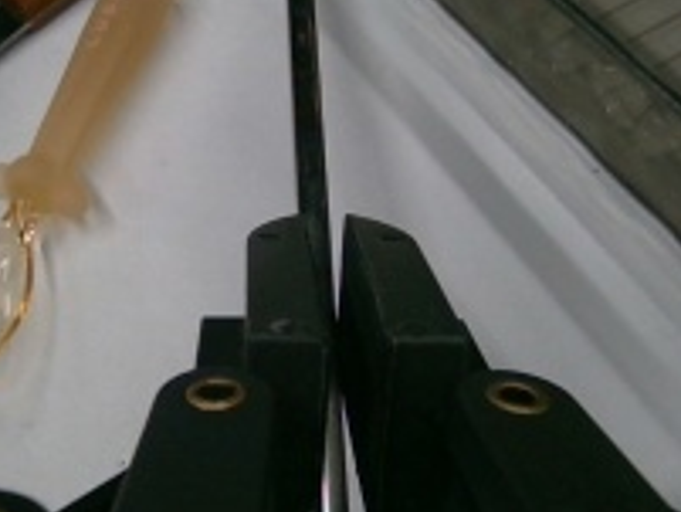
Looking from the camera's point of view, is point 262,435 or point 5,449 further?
point 5,449

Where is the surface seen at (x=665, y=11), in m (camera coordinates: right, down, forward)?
(0.060, -0.045, 0.142)

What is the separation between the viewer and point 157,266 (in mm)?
167

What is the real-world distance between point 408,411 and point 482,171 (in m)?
0.113

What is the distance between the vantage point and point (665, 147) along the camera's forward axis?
16.0cm

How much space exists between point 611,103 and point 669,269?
0.125 feet

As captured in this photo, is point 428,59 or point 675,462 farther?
point 428,59

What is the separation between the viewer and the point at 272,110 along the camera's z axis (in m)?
0.187

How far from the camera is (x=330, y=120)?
7.32 inches

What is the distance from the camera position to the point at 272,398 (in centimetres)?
6.9

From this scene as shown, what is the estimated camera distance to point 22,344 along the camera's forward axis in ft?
0.515

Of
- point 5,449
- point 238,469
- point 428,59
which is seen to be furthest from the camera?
point 428,59

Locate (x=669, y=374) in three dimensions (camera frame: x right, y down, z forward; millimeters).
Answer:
(66, 24, 159)

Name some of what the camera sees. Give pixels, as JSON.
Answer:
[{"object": "thin dark metal rod", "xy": [299, 52]}]

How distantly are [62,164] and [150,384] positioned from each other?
58mm

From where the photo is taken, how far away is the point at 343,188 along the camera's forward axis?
177mm

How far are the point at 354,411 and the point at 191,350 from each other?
0.076 meters

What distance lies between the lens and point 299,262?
0.298 ft
